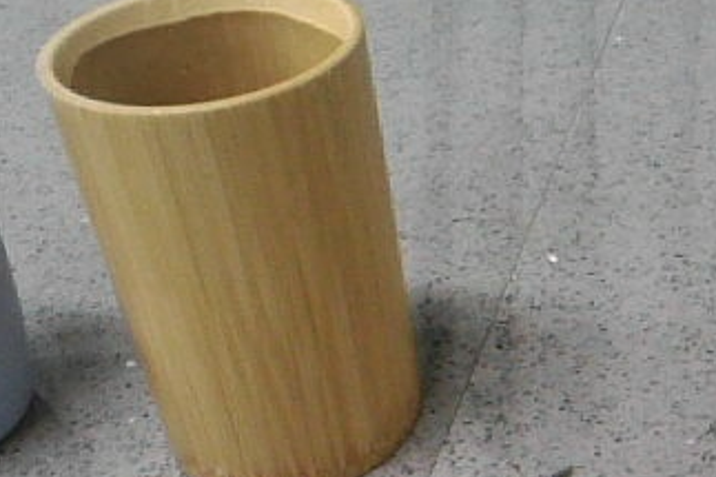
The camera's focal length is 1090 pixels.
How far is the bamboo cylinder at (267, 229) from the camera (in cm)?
28.5
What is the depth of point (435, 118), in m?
0.517
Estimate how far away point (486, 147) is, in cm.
49.2
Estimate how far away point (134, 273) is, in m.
0.282
